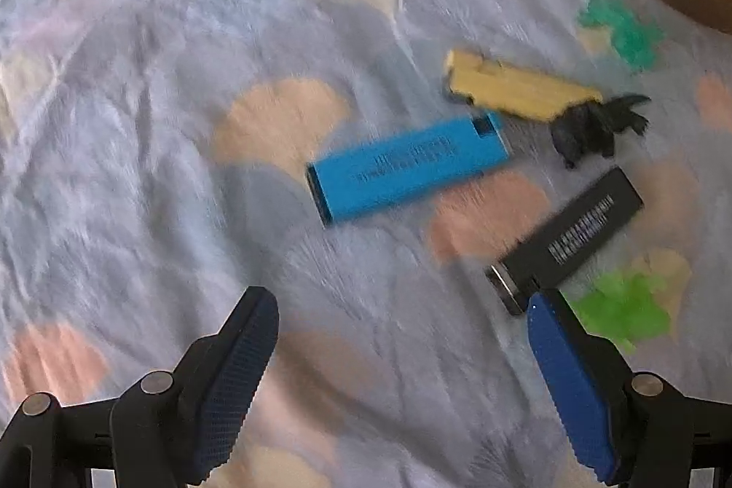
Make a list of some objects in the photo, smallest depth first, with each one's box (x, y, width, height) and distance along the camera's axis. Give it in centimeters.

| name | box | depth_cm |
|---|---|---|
| blue rectangular box | [307, 114, 202, 110] | 16.1 |
| black rectangular box | [487, 168, 156, 147] | 16.8 |
| black plastic toy | [550, 94, 100, 75] | 17.0 |
| green plastic toy | [570, 272, 100, 79] | 17.4 |

